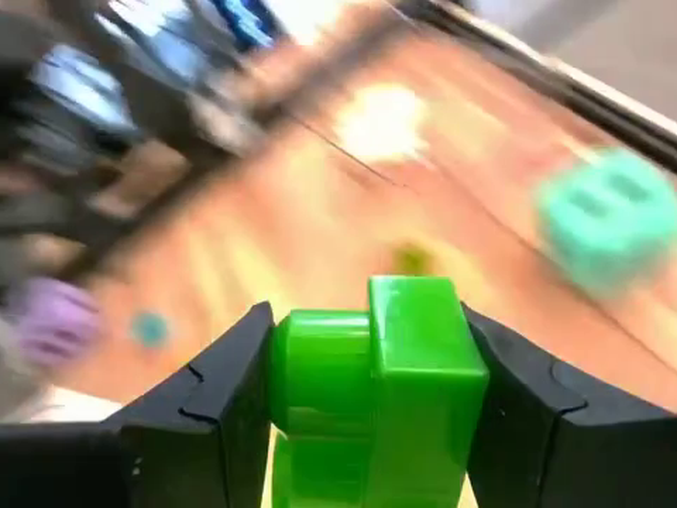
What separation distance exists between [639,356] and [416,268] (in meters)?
0.189

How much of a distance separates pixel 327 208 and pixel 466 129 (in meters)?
0.182

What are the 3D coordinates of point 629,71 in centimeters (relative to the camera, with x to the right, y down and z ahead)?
(92.2, -57.9, 146.7)

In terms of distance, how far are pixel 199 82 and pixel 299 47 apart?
7.49 inches

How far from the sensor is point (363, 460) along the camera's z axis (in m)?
0.089

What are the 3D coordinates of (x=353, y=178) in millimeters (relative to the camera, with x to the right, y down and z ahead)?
(17, -92, 559)

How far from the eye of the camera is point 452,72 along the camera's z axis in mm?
576

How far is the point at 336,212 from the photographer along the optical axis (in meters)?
0.545

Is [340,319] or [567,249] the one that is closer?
[340,319]

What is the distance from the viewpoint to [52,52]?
9.65 inches

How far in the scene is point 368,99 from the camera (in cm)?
61.5

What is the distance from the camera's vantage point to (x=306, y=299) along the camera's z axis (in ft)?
1.644

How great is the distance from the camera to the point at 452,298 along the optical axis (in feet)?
0.311

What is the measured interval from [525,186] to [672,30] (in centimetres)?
148.2

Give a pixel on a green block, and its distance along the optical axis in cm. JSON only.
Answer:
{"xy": [374, 381], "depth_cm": 8.2}

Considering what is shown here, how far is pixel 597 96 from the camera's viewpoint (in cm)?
46.2

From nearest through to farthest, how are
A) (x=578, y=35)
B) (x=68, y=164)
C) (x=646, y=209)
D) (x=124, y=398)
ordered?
1. (x=68, y=164)
2. (x=646, y=209)
3. (x=124, y=398)
4. (x=578, y=35)

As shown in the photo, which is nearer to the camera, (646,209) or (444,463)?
(444,463)
